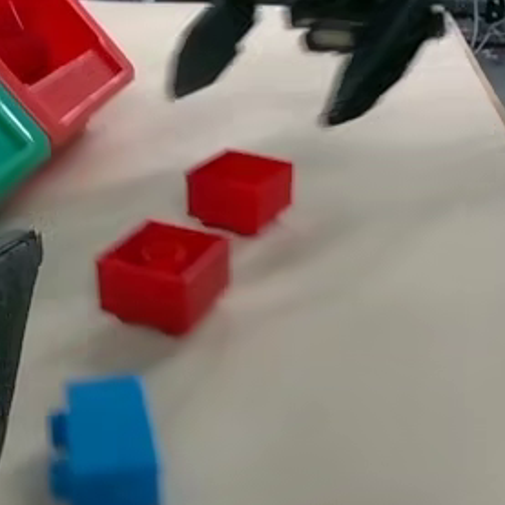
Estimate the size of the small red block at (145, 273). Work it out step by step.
True size ≈ 4.2 cm
Endpoints: (96, 263), (223, 291)
Size in the image = √((223 − 96)² + (291 − 263)²) = 130 px
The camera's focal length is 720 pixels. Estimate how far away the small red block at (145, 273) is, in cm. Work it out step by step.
Depth = focal length × true size / size in the image = 720 × 4.2 / 130 = 23.3 cm
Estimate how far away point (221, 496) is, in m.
0.166
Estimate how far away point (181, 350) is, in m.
0.218
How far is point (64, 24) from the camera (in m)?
0.396
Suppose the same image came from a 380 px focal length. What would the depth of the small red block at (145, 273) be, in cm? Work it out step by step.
Depth = focal length × true size / size in the image = 380 × 4.2 / 130 = 12.3 cm
